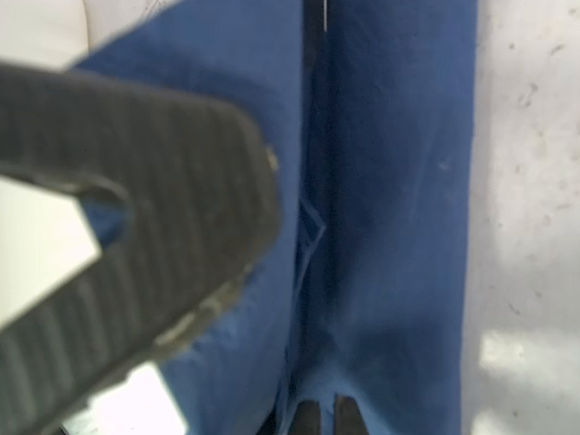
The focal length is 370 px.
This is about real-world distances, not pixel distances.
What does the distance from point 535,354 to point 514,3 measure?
3.01 inches

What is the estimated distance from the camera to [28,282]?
0.743ft

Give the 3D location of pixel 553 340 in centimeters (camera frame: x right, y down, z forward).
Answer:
(6.2, 2.7, 8.3)

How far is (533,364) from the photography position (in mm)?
87

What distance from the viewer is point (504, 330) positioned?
0.091 m

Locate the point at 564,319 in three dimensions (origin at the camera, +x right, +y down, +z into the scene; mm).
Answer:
(63, 22, 81)

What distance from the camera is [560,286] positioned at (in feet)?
0.263

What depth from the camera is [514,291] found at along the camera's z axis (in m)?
0.087

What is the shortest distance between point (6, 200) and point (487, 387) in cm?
23.9

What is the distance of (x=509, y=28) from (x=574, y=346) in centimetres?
6.9

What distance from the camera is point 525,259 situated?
84 mm

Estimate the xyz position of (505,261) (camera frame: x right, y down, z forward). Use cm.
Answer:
(5.3, 1.0, 8.8)

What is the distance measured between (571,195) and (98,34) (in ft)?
0.852

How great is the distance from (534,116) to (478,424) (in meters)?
0.076

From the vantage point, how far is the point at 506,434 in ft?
0.309

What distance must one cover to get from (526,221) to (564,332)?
25 millimetres

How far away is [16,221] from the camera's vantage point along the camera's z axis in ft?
0.718

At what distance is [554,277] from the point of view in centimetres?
8.1
